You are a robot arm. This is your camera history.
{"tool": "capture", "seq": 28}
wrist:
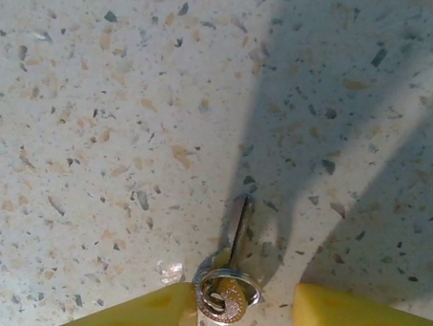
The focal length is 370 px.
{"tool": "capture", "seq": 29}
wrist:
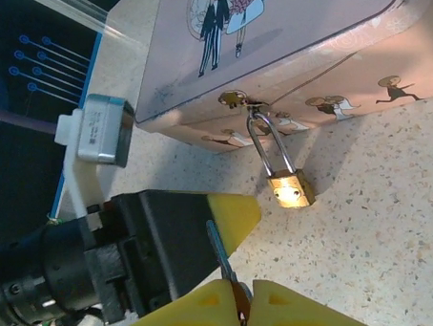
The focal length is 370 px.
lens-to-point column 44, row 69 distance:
81.4 cm
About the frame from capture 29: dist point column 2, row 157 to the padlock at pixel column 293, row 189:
67.6 cm
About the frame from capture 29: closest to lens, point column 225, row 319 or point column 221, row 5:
point column 225, row 319
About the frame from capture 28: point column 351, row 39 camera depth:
7.1 cm
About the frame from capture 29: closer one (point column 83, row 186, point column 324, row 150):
point column 83, row 186
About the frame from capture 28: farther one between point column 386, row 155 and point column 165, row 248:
point column 165, row 248
